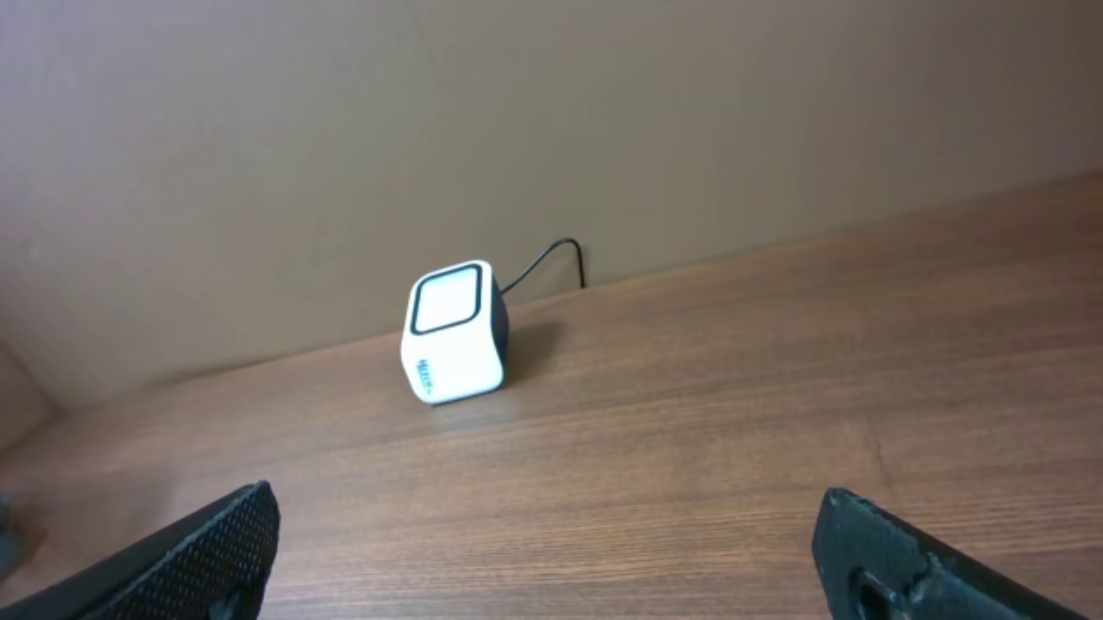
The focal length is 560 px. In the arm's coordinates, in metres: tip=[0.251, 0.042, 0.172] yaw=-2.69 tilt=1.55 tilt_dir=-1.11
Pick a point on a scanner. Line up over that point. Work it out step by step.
Scanner: at (457, 333)
Where the gripper would land: below the picture
Error right in the picture ≈ -0.126 m
Error up in the picture ≈ 0.360 m
Picture right, in the arm's axes = (cos(yaw), sin(yaw)) = (cos(-2.69), sin(-2.69)) = (-0.900, -0.436)
Picture up, in the arm's axes = (-sin(yaw), cos(yaw)) = (0.436, -0.900)
Move = error right × picture right + error up × picture up = -0.126 × (-0.900, -0.436) + 0.360 × (0.436, -0.900) = (0.270, -0.269) m
New position = tip + move = (0.251, 0.042) + (0.270, -0.269) = (0.521, -0.227) m
Length of the move = √(0.270² + (-0.269)²) = 0.381 m
Lined up to begin with (within 0.02 m)? 0.381 ≥ 0.02, so no
